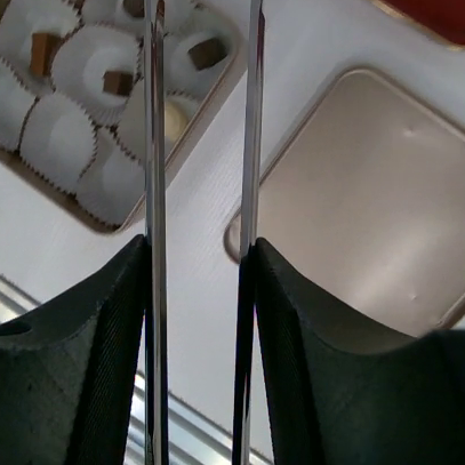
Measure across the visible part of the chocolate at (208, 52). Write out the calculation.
True size ≈ 2.7 cm
Edges: (192, 61), (224, 45)
Apparent size = √((224 - 192)² + (61 - 45)²) = 36 px
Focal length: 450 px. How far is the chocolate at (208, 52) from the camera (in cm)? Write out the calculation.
Depth = focal length × true size / apparent size = 450 × 2.7 / 36 = 33.8 cm
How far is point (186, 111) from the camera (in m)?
0.335
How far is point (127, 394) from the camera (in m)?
0.103
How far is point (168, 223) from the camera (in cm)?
38.4
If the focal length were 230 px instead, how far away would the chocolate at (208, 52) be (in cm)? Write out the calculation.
Depth = focal length × true size / apparent size = 230 × 2.7 / 36 = 17.2 cm
